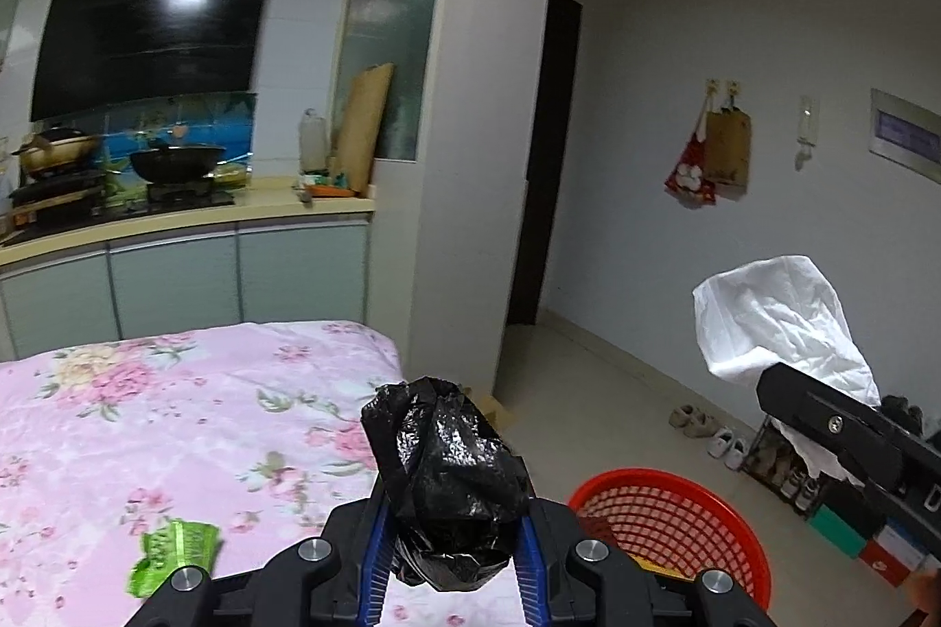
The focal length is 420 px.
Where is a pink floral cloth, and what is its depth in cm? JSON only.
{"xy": [160, 419], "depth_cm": 32.4}
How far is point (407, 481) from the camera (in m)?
0.10
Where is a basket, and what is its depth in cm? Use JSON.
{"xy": [667, 521], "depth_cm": 37.2}
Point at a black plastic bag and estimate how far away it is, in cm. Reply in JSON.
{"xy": [457, 487], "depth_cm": 9.3}
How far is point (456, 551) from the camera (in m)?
0.09
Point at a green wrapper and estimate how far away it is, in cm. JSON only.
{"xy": [175, 546], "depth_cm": 19.5}
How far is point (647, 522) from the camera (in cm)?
38.1
